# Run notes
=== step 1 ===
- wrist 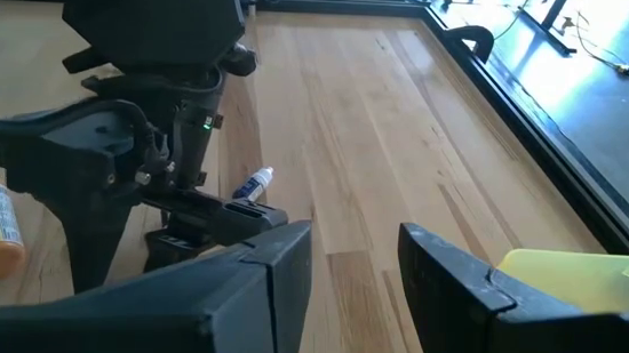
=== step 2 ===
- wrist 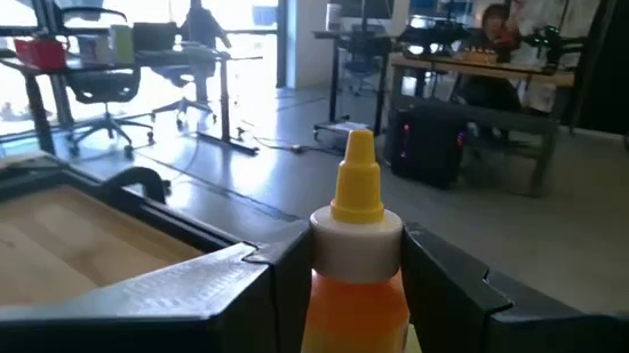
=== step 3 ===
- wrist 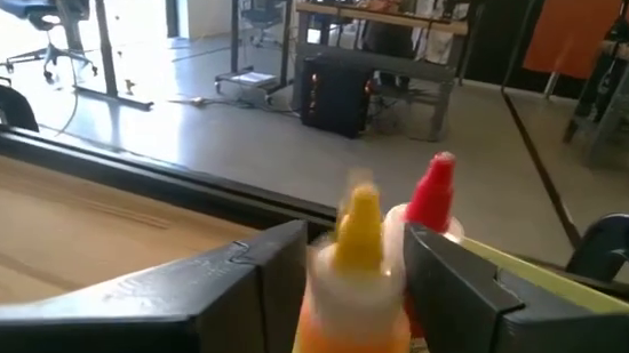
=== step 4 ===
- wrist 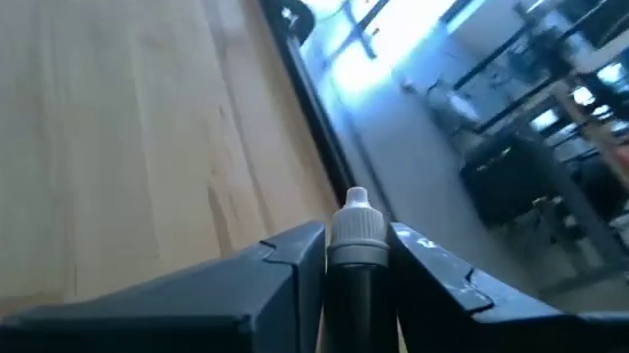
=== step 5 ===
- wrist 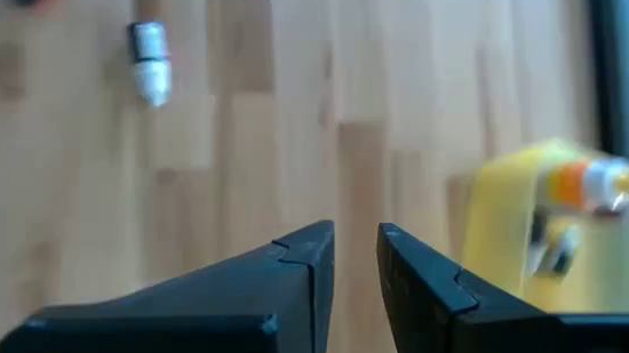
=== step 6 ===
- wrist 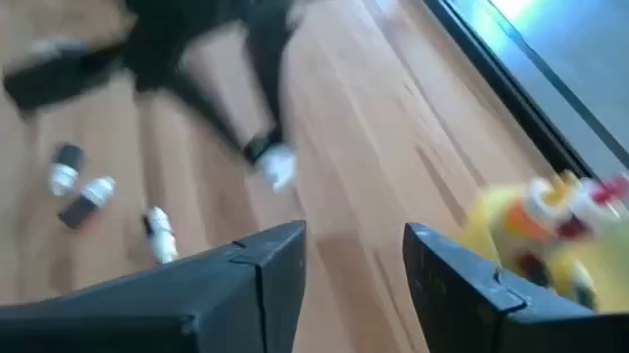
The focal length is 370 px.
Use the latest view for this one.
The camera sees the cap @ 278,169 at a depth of 9 in.
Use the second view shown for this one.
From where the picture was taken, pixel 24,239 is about 17 in away.
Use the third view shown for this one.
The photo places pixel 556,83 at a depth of 160 in.
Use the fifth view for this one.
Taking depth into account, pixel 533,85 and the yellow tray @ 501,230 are 6 in apart.
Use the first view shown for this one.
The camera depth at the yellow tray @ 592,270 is 11 in.
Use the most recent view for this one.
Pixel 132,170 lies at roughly 14 in from the camera.
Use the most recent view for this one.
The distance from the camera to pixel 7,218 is 12 in.
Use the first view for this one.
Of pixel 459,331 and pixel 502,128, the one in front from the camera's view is pixel 459,331.
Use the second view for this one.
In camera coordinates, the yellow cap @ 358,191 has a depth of 4 in.
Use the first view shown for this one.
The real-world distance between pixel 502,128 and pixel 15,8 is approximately 28 in.
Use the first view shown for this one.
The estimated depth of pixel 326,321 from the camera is 11 in.
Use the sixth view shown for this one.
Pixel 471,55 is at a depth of 19 in.
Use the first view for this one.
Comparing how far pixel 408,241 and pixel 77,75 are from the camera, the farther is pixel 77,75.
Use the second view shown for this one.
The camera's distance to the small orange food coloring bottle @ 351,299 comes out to 4 in.
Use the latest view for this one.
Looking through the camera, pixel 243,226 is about 13 in away.
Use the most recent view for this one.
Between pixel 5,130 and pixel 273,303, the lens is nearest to pixel 273,303.
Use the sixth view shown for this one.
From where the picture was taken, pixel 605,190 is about 10 in away.
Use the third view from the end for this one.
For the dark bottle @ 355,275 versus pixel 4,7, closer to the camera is the dark bottle @ 355,275.
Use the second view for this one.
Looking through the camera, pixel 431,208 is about 94 in away.
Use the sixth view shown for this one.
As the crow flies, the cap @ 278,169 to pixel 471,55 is 15 in.
